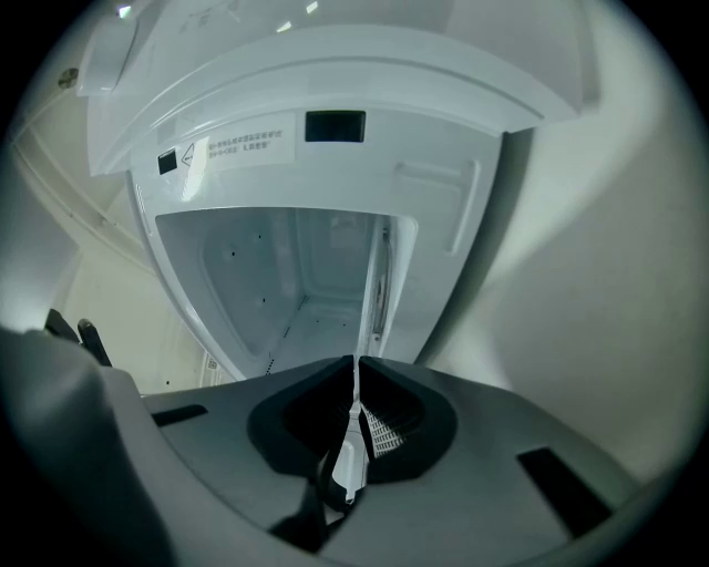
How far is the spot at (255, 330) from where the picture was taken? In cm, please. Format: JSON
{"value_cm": 24.0}

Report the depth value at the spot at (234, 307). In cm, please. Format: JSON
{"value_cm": 18.8}

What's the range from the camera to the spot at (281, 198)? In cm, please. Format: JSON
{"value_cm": 6.2}

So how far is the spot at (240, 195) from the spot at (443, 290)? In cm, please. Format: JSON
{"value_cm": 11.0}

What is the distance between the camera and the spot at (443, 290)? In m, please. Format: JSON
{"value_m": 0.082}

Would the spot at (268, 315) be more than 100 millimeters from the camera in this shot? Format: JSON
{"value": true}

